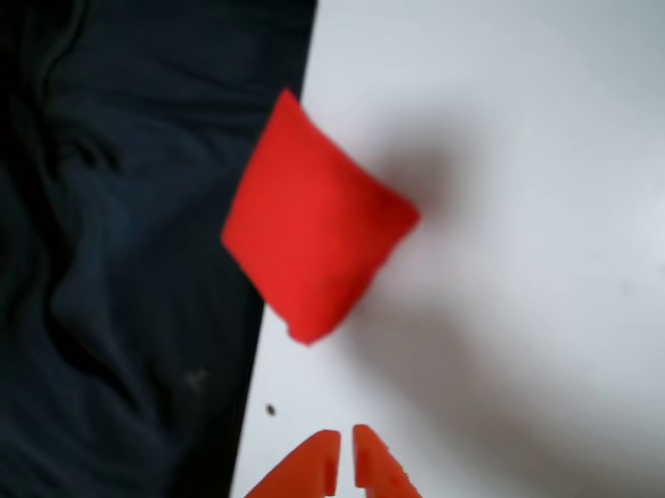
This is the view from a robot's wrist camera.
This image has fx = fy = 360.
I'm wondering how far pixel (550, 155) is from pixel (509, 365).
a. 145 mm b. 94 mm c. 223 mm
b
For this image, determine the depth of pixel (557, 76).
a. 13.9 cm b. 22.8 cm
a
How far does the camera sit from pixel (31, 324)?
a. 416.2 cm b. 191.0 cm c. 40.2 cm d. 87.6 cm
c
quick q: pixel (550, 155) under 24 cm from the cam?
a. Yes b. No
a
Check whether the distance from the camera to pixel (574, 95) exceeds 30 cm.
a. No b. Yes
a
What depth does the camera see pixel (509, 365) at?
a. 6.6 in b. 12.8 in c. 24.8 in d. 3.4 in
a
